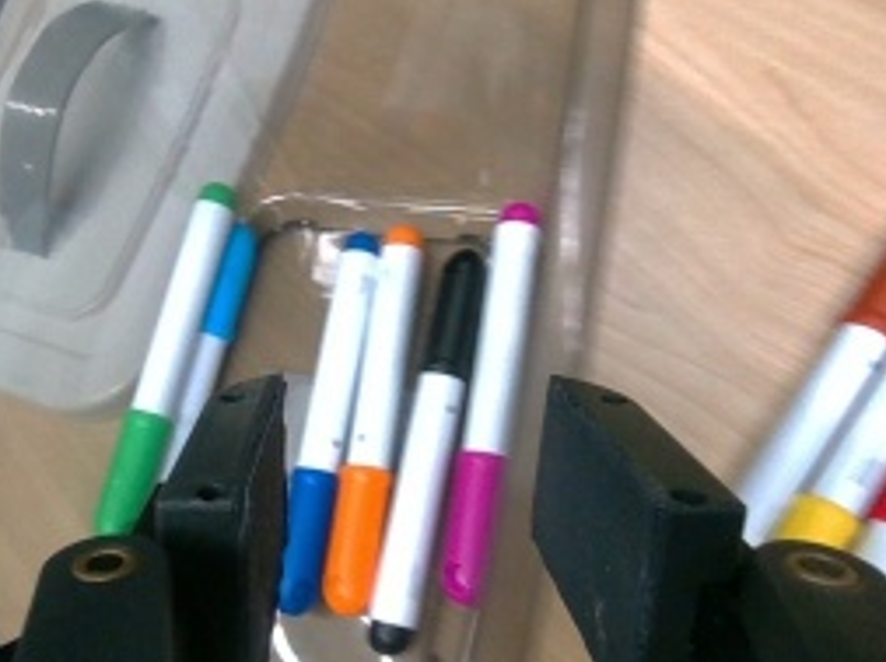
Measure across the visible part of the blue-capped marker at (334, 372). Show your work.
True size: about 13.6 cm
Edges: (291, 614), (360, 231)
Size in the image = sqrt((360 - 291)^2 + (614 - 231)^2) = 389 px
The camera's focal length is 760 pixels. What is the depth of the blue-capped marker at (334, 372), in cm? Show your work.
Depth = focal length * true size / size in the image = 760 * 13.6 / 389 = 26.6 cm
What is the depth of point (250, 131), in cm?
31.8
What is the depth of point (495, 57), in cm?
30.2
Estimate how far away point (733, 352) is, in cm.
24.7
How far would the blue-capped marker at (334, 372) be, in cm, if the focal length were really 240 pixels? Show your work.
Depth = focal length * true size / size in the image = 240 * 13.6 / 389 = 8.4 cm
